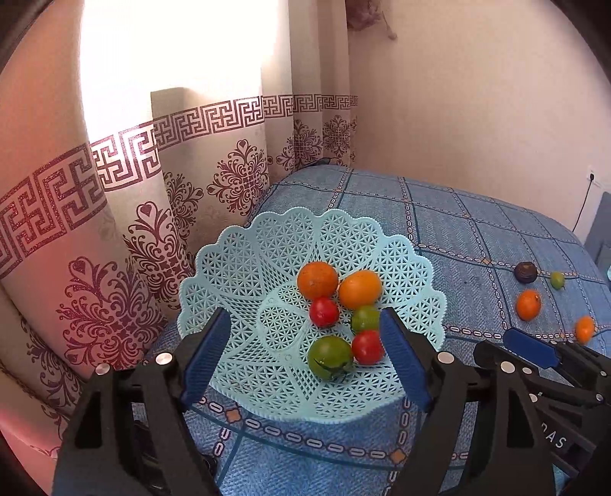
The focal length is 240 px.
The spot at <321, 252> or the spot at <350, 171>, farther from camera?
the spot at <350, 171>
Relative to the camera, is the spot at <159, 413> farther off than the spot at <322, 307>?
no
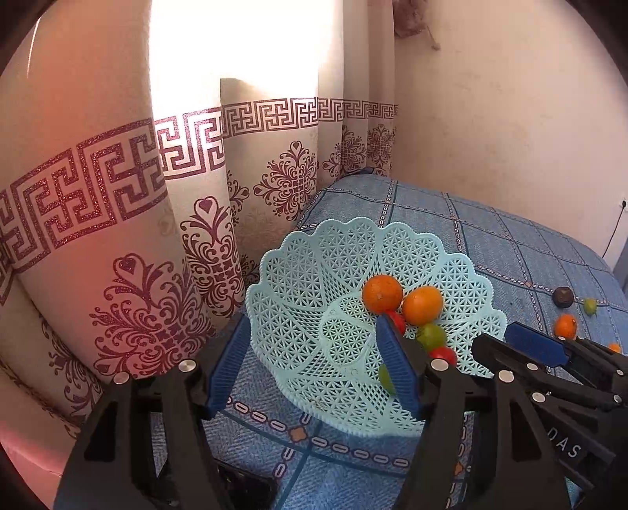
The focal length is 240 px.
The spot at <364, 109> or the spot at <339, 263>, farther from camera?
the spot at <364, 109>
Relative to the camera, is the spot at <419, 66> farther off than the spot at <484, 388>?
yes
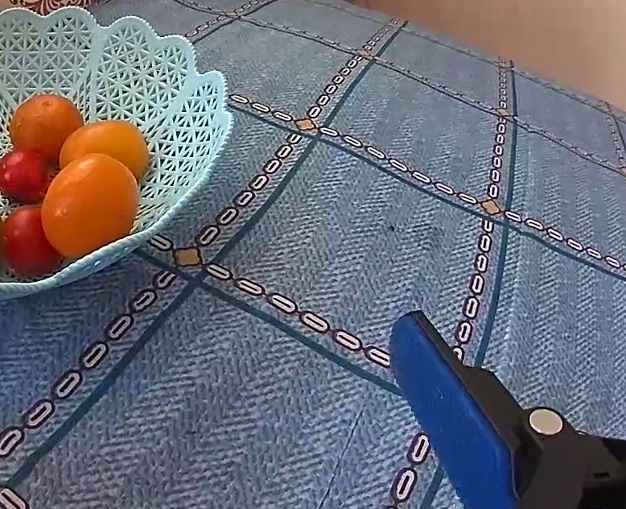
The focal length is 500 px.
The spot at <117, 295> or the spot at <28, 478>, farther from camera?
the spot at <117, 295>
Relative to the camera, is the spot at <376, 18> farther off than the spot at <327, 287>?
yes
